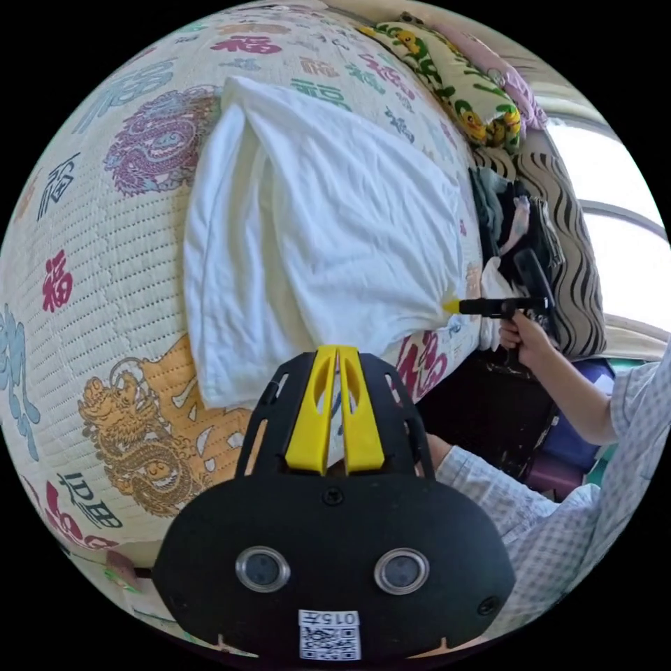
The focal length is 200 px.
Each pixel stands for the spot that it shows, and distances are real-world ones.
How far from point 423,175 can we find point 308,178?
0.679 feet

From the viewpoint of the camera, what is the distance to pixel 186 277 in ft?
0.326

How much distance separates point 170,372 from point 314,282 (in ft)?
0.416

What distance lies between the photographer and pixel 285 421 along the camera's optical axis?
73mm

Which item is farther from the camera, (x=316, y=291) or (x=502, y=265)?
(x=502, y=265)

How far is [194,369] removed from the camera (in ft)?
0.377

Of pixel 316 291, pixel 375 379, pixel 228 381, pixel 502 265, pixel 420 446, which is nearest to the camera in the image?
pixel 420 446

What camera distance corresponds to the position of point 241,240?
0.113m

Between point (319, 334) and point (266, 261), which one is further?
point (319, 334)

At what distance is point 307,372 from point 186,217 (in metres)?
0.126

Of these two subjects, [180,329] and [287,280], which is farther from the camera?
[287,280]

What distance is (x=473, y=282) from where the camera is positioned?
1.237 feet

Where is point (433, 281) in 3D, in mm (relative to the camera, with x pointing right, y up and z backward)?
(131, 84, -244)

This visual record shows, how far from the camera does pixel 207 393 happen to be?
0.117 meters

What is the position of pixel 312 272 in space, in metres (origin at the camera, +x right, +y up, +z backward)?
(-0.020, 0.055, -0.148)

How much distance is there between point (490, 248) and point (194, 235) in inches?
26.98

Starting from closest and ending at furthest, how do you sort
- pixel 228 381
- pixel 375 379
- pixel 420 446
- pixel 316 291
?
pixel 420 446, pixel 375 379, pixel 228 381, pixel 316 291

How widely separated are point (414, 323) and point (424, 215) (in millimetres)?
154

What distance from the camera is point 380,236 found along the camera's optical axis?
182mm

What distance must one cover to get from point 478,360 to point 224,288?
2.503 feet

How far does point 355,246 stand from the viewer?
6.64 inches

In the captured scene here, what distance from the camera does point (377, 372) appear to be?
97 millimetres

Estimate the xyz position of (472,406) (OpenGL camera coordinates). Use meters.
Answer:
(0.498, -0.234, -0.604)
